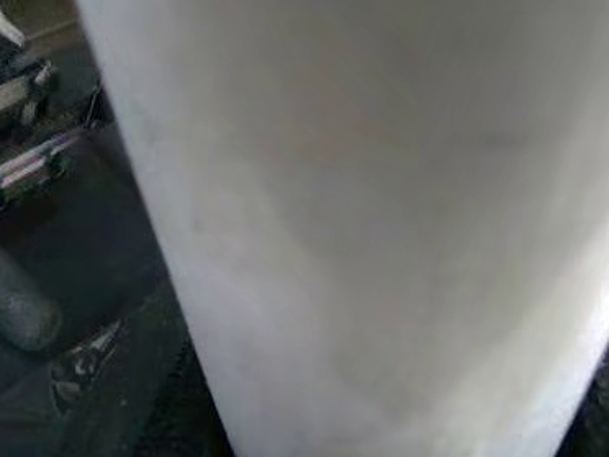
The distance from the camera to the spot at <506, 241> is 5.0 centimetres.
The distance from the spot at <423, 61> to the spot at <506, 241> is 1.7 centimetres.
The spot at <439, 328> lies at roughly 5.5 centimetres from the camera.
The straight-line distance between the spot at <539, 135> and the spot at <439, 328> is 1.9 centimetres.
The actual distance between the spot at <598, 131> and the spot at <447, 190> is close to 1.1 centimetres.
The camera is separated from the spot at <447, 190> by 4.7 centimetres.
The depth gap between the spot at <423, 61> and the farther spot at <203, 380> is 2.6 centimetres.
